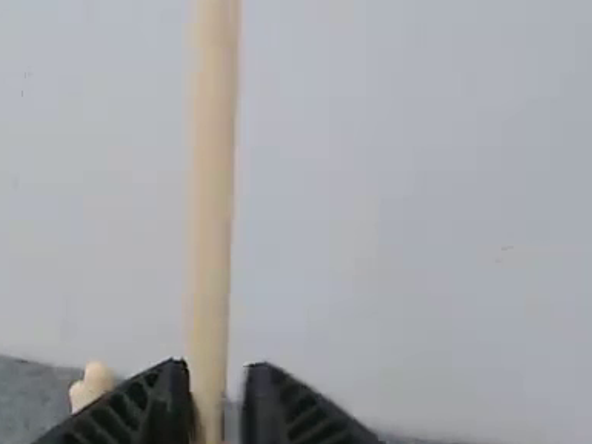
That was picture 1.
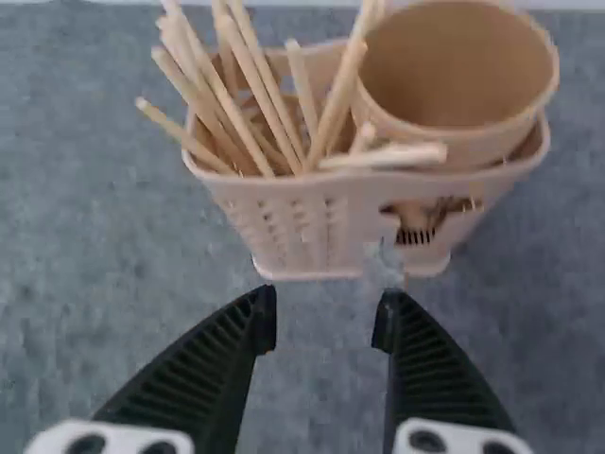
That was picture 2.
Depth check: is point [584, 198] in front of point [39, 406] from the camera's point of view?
No.
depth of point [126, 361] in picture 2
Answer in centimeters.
30.5
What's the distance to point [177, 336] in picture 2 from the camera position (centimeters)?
31.0
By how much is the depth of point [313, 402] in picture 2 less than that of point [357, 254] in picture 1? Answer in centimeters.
9.8
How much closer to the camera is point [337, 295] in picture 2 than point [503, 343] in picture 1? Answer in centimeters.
8.4
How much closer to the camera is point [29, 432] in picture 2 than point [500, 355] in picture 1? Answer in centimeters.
11.5
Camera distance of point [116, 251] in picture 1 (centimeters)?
39.8
